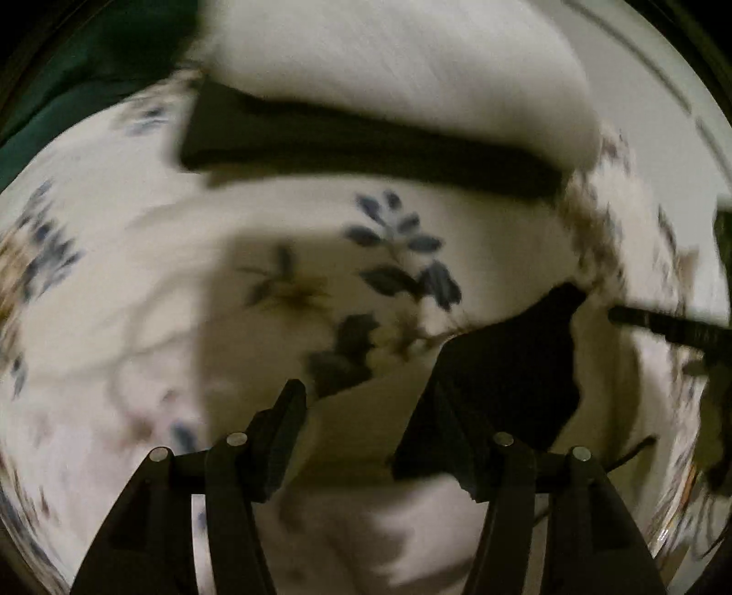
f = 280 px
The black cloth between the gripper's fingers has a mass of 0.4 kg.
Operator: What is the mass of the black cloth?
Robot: The black cloth has a mass of 0.4 kg.
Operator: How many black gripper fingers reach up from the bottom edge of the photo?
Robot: Two
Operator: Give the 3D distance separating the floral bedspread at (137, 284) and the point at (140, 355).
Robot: 4.3 cm
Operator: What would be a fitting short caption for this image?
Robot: Robot gripper above cloth on floral fabric
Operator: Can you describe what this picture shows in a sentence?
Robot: A black two-fingered gripper is held over pale fabric printed with flowers and blue leaves, with black and cream cloth lying on it and a pale, rounded, pillow-like object at the top.
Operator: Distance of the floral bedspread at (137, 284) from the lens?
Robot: 12.7 cm
